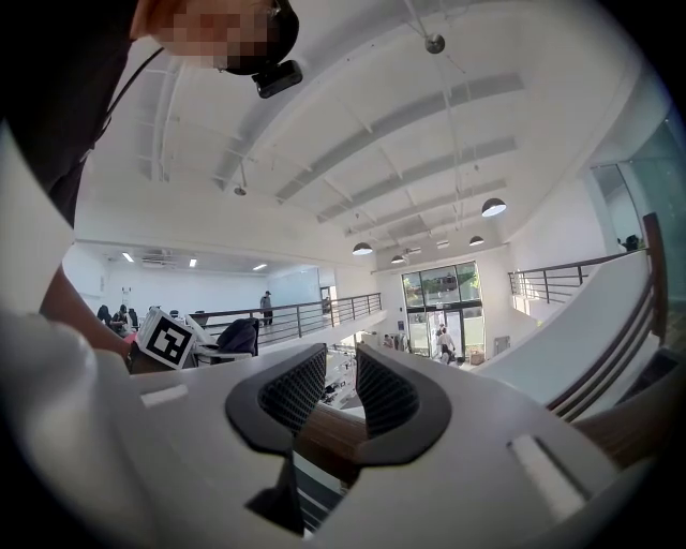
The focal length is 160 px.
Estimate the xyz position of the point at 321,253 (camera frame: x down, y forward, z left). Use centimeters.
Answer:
(-46.3, 488.6, 60.5)

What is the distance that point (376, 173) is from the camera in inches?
125.98

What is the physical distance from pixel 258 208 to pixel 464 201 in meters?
5.328

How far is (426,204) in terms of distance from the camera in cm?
411.7

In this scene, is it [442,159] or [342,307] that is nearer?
[442,159]

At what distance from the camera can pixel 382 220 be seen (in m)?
4.974

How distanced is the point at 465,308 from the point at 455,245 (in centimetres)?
262.5

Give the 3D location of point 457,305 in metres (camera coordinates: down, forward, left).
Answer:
(1.500, 5.739, -4.795)

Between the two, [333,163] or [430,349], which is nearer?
[333,163]

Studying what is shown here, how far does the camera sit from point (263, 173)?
2.789m

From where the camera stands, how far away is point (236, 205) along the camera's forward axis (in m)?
2.992

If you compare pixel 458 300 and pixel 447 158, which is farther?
pixel 458 300

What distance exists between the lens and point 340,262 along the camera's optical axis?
18.277 feet

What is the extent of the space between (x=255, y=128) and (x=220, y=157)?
0.880 m

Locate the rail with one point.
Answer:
[327,434]

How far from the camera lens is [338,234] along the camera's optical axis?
566.9 cm

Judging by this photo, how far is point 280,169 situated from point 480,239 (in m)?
5.746

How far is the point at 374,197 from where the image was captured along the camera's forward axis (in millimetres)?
3701
